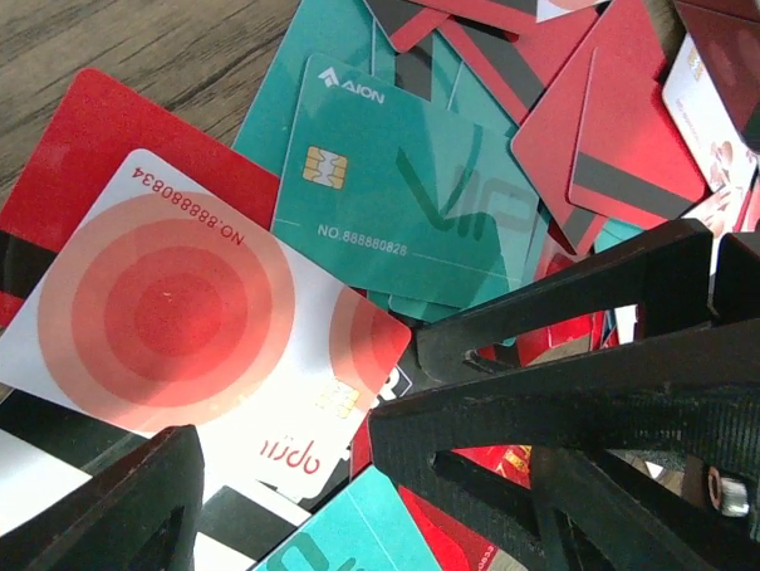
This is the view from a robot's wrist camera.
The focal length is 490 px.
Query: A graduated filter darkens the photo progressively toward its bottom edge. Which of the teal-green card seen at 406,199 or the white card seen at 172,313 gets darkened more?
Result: the white card
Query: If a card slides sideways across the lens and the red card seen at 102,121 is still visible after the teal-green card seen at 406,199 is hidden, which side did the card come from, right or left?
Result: right
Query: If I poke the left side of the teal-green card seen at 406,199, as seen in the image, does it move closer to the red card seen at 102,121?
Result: no
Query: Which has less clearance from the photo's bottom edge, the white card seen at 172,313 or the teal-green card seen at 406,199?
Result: the white card
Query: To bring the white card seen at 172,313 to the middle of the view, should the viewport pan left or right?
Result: left
